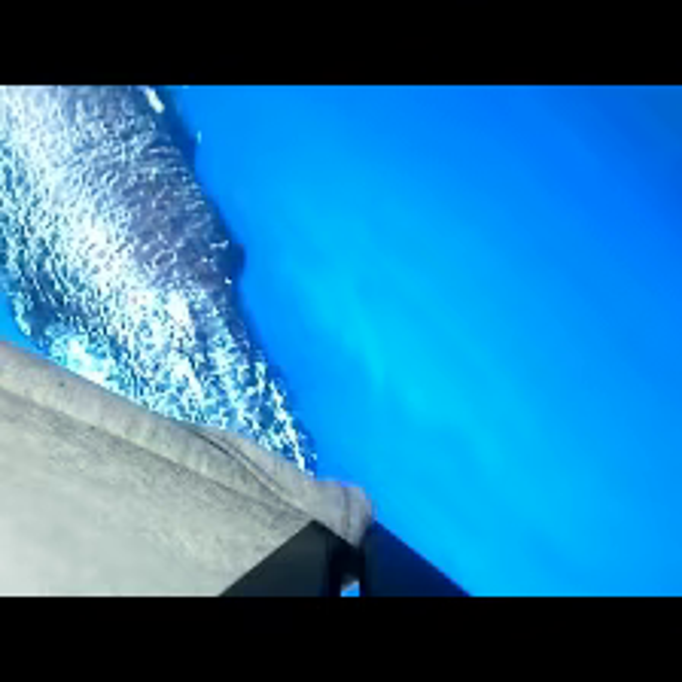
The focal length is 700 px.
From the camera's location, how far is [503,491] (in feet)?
1.637

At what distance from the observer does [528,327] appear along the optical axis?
0.516 m

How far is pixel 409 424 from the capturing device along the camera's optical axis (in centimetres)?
49.7

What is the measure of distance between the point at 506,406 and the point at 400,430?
8.2 centimetres

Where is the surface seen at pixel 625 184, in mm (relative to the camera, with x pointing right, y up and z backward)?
(253, 150, -538)

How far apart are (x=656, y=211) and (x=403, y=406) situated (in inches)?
9.92

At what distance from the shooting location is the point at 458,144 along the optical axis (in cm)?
52.5

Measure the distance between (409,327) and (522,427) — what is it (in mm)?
110

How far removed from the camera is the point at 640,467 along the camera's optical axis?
0.514 metres

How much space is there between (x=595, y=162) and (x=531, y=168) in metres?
0.052

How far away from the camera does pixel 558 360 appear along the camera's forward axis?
51.6 cm

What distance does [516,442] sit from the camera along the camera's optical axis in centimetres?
50.5

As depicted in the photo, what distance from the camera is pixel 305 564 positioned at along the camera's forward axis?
0.421ft

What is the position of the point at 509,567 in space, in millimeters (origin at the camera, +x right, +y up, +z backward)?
(151, -133, -492)

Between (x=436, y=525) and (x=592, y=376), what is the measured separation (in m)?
0.162

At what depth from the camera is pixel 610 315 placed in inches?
20.70

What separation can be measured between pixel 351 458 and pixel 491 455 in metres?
0.102

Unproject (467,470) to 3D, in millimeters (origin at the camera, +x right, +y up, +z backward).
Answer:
(122, -65, -498)
